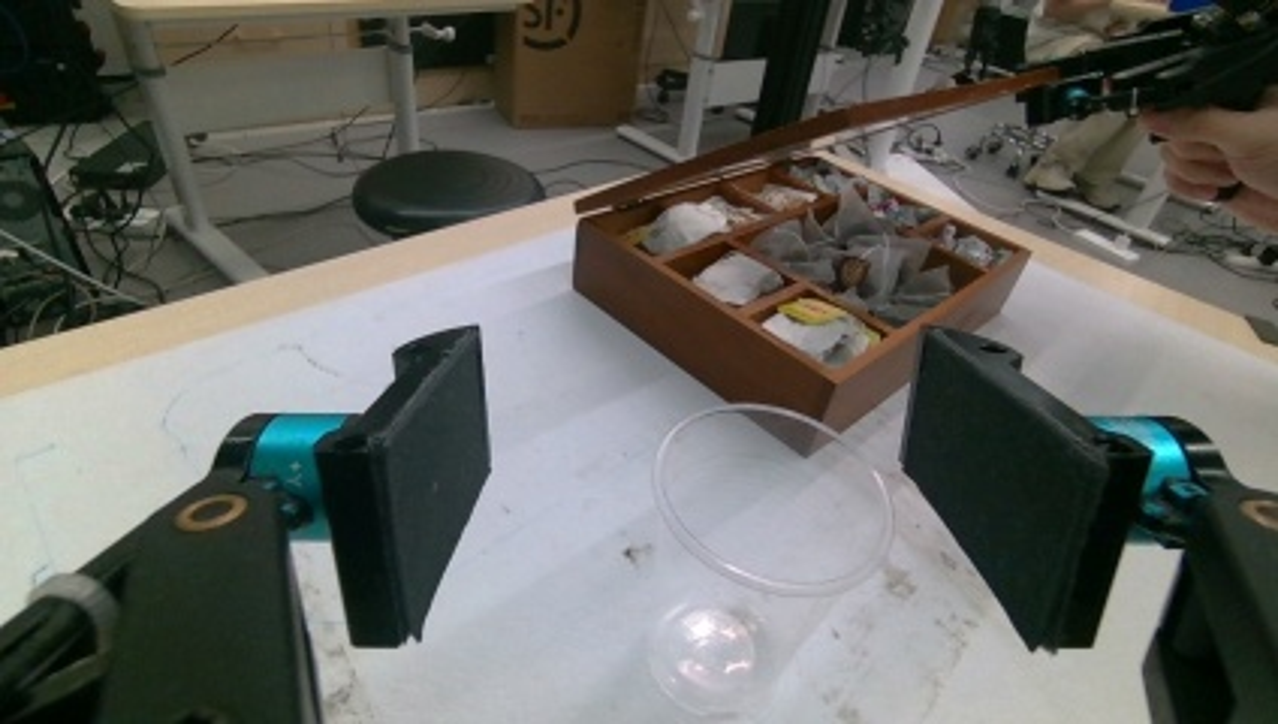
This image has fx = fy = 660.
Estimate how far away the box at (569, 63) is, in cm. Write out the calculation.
True span ≈ 56.7 cm
Edges: (495, 63), (637, 63)
Apparent span = 637 - 495 = 142 px
Depth = focal length * true span / apparent span = 660 * 56.7 / 142 = 263.5 cm
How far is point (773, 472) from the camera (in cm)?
22.7
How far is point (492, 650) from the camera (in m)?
0.24
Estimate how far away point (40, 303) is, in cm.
127.1
